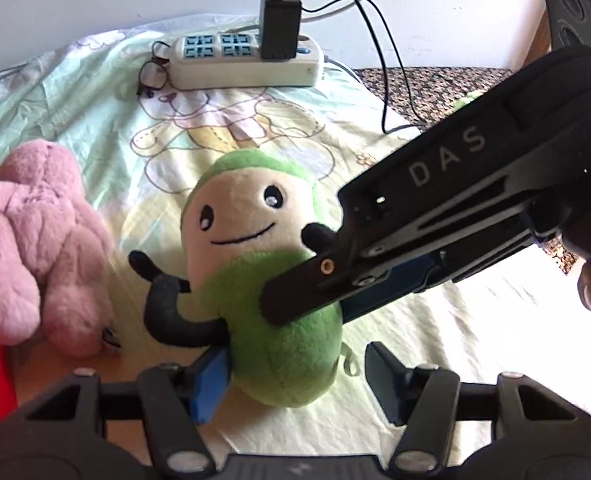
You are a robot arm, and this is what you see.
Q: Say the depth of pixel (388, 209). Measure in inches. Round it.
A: 4 inches.
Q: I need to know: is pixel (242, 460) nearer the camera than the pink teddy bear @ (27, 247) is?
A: Yes.
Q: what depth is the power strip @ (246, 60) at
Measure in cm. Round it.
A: 37 centimetres.
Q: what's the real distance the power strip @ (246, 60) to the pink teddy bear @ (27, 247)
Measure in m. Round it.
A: 0.29 metres.
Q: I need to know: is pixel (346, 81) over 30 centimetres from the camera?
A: Yes.
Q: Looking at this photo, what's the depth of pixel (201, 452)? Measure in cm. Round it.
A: 6 centimetres.
